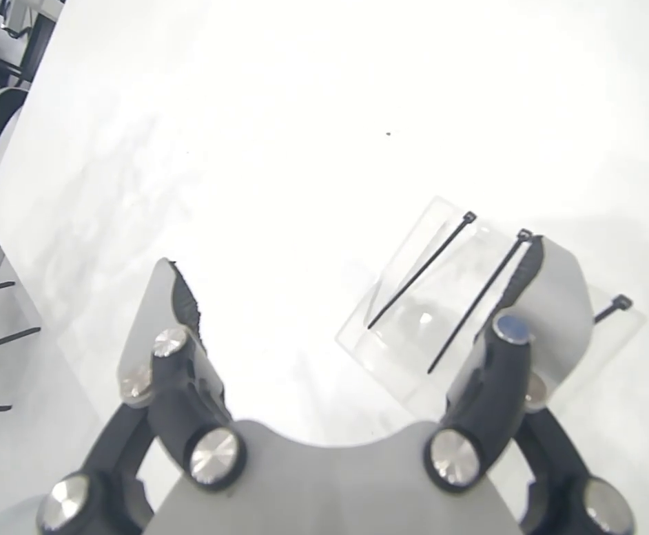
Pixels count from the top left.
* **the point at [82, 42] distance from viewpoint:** 40 cm
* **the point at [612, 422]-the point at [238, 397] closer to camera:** the point at [612, 422]
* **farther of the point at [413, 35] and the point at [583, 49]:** the point at [413, 35]
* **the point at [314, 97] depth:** 23 cm
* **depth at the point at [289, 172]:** 24 cm
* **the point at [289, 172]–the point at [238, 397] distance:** 18 cm
